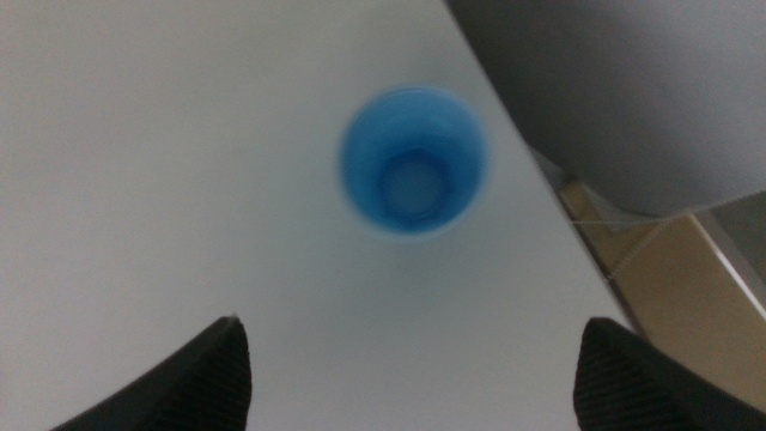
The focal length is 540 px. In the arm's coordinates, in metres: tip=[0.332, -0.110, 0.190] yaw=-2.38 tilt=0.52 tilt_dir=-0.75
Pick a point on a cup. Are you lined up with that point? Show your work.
Cup: at (414, 162)
Spot straight below the gripper: (407, 331)
Offset right in the picture ~ 0.005 m
Offset up in the picture ~ 0.097 m
Picture right, in the arm's axes = (cos(yaw), sin(yaw)) = (cos(-2.38), sin(-2.38)) = (-0.724, -0.690)
Picture up, in the arm's axes = (-sin(yaw), cos(yaw)) = (0.690, -0.724)
Move = offset right * picture right + offset up * picture up = 0.005 * (-0.724, -0.690) + 0.097 * (0.690, -0.724) = (0.063, -0.074) m
New position = tip + move = (0.332, -0.110) + (0.063, -0.074) = (0.395, -0.184) m
Length of the move = sqrt(0.063**2 + (-0.074)**2) = 0.097 m
Lined up (within 0.02 m)? 0.097 >= 0.02, so no
